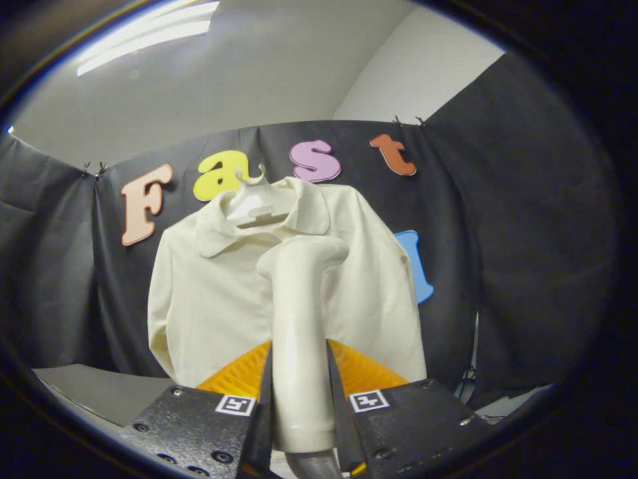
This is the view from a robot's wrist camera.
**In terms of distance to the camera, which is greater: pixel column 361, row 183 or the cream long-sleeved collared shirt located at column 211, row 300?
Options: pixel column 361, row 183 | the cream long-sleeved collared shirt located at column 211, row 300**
pixel column 361, row 183

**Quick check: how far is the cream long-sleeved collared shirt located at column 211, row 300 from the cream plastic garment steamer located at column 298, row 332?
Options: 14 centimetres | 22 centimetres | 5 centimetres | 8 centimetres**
22 centimetres

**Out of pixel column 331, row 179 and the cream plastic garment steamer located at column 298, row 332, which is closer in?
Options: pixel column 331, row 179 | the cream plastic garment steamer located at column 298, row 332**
the cream plastic garment steamer located at column 298, row 332

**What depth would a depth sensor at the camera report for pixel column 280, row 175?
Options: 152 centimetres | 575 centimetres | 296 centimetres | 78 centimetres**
78 centimetres

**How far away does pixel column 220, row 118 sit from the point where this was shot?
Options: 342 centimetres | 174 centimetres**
174 centimetres

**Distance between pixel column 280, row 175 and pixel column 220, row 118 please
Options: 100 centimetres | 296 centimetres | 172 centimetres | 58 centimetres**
172 centimetres

